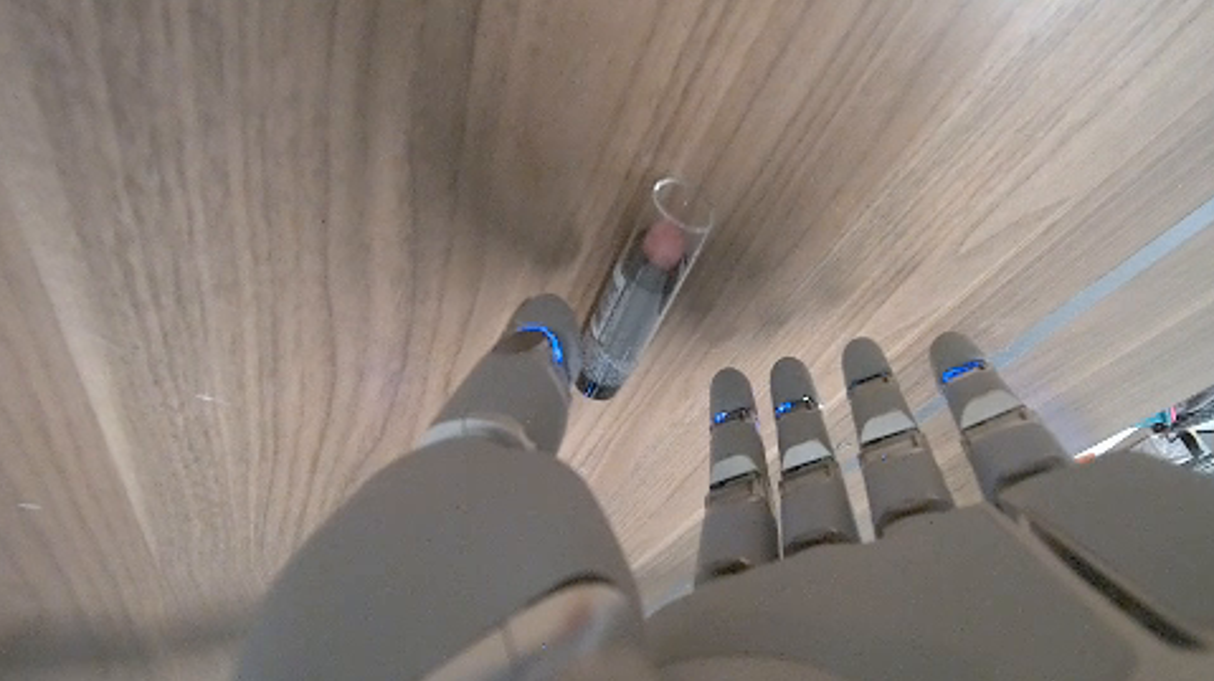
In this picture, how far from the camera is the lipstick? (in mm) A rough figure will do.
About 162 mm.
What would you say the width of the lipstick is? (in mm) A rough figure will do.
I'd estimate 19 mm.
